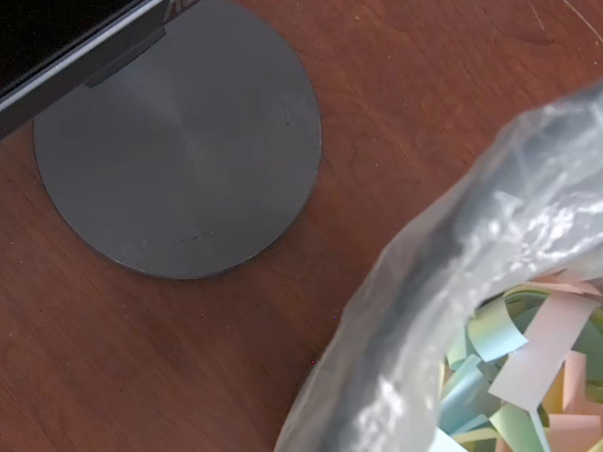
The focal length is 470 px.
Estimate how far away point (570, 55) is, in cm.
36.5
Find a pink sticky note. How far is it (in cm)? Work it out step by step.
Location: (523, 382)
Opposite edges: (510, 403), (573, 295)
Span in pixels = √((573 - 510)² + (403 - 295)²) = 125 px
True span ≈ 5.5 cm
Depth = focal length · true span / span in pixels = 470 · 5.5 / 125 = 20.7 cm
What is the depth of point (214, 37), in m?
0.331
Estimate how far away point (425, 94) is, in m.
0.350
